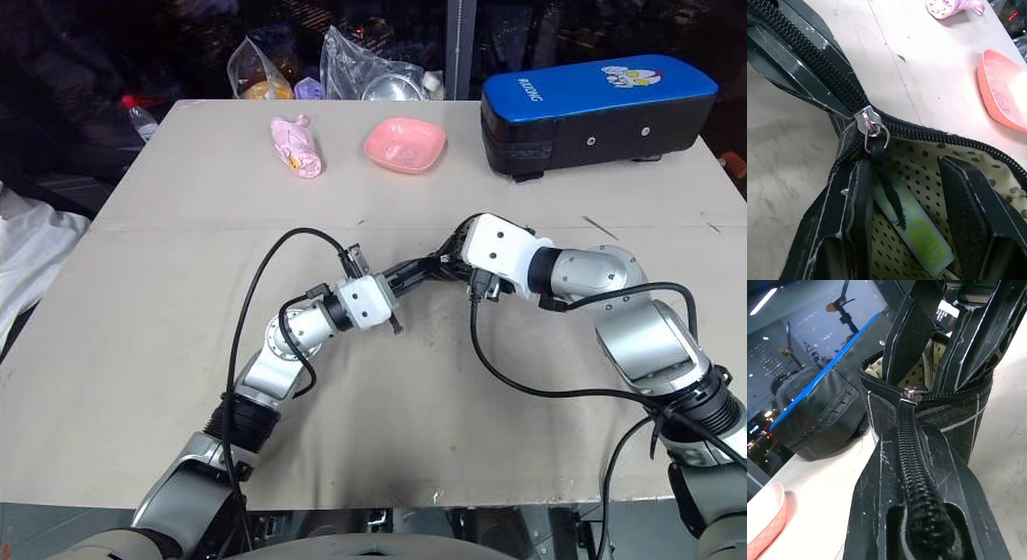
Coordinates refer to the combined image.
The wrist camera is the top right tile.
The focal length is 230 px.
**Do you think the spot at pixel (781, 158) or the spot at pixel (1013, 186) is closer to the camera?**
The spot at pixel (1013, 186)

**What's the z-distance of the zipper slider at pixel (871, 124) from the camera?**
8.4 centimetres

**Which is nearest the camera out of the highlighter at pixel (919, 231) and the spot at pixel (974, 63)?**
The highlighter at pixel (919, 231)

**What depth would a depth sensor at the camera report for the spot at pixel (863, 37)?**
27.5 centimetres

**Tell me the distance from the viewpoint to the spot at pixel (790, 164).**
17.1 centimetres

